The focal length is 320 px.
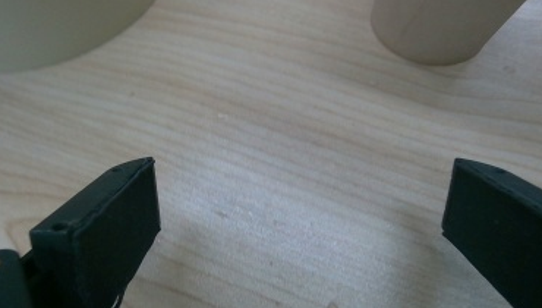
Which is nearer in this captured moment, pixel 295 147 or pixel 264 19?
pixel 295 147

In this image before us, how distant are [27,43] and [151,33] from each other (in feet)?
0.171

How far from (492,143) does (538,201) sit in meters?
0.071

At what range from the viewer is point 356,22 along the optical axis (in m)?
0.156

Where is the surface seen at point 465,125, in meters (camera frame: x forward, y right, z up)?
(0.127, 0.078, 0.012)

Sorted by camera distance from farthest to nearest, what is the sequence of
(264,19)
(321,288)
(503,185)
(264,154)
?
(264,19), (264,154), (321,288), (503,185)

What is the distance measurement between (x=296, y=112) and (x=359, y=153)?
0.031 metres

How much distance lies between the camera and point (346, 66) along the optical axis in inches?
5.63

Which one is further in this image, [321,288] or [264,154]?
[264,154]

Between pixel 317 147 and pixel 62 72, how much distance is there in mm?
122

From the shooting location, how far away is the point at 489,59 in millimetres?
143

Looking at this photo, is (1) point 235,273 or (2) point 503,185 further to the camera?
(1) point 235,273

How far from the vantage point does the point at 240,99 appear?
0.136 meters

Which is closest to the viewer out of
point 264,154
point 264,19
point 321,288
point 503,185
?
point 503,185

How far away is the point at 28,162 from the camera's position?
126mm

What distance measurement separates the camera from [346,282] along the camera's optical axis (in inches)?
4.03

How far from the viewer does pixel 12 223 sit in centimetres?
11.4

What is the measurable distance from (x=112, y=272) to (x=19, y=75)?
5.17 inches

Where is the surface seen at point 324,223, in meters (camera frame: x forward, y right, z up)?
(0.111, 0.019, -0.024)

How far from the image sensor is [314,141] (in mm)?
126

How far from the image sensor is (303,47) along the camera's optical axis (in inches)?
5.87

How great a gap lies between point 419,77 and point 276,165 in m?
0.076

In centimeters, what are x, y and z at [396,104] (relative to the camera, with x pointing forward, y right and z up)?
(13.3, 5.3, 2.1)
